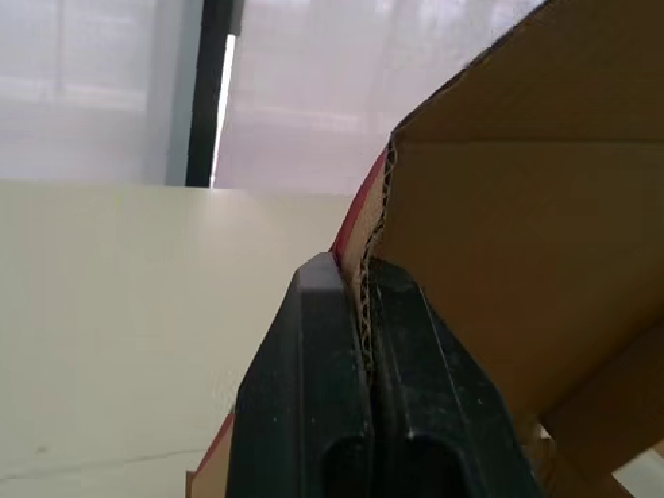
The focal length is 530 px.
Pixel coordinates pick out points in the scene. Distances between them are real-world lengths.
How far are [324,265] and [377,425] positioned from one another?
0.088ft

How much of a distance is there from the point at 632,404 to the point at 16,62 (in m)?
0.744

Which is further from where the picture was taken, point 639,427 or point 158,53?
point 158,53

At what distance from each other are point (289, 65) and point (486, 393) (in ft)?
2.663

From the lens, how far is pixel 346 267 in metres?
0.083

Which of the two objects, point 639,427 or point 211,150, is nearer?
point 639,427

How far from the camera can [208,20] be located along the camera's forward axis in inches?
28.30

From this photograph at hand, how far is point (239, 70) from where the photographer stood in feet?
2.575

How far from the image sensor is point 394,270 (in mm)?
80

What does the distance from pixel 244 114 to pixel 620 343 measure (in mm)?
686

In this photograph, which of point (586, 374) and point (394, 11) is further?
point (394, 11)

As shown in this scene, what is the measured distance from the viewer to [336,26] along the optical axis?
2.666ft

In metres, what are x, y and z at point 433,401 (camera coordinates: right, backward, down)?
(0.012, -0.063, 0.017)

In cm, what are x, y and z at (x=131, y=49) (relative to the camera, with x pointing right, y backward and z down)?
(-27.5, -69.6, -27.4)

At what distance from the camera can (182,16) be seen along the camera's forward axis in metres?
0.703

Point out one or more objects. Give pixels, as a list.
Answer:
- window (69, 31)

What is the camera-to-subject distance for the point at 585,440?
10.56 inches

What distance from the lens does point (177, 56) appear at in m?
0.725
